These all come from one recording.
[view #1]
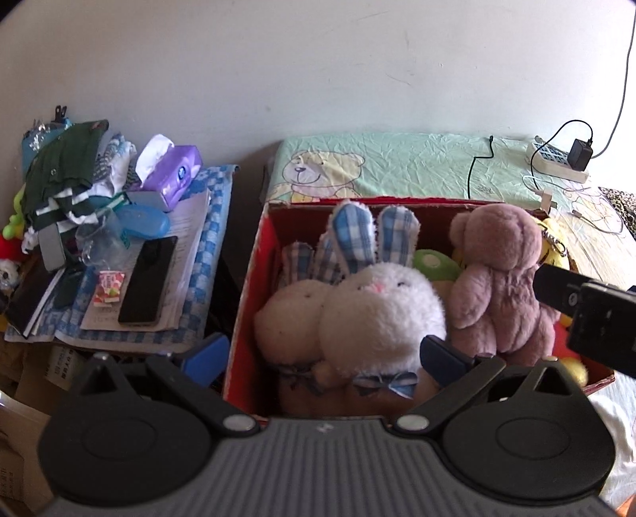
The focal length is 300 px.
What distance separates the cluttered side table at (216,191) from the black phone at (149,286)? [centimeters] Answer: 22.3cm
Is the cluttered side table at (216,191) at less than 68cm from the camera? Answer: yes
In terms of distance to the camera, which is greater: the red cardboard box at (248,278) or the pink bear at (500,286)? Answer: the red cardboard box
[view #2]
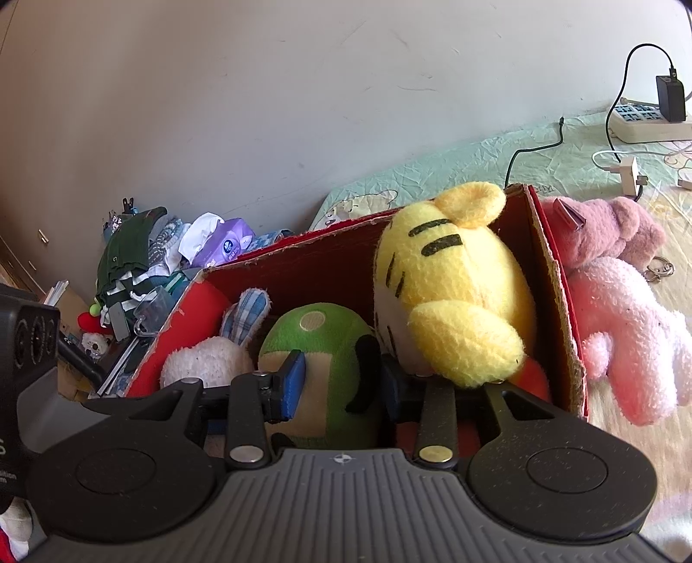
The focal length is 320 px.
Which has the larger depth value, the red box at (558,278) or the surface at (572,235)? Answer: the surface at (572,235)
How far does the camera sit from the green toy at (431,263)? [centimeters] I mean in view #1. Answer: 22.0cm
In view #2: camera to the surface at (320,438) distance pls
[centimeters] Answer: 12.2cm
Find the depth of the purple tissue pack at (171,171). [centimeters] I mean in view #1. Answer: 47.4cm
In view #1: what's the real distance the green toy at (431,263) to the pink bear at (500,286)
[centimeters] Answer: 6.2cm
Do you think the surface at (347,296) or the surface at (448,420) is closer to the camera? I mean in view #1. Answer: the surface at (448,420)
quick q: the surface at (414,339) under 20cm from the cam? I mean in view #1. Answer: yes
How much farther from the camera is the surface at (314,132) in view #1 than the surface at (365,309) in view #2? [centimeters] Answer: 35.5cm
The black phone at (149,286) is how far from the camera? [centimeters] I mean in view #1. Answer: 37.4cm
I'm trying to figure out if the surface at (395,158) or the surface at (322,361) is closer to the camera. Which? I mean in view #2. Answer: the surface at (322,361)
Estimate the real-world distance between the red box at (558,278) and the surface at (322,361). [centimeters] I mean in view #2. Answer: 10.1cm
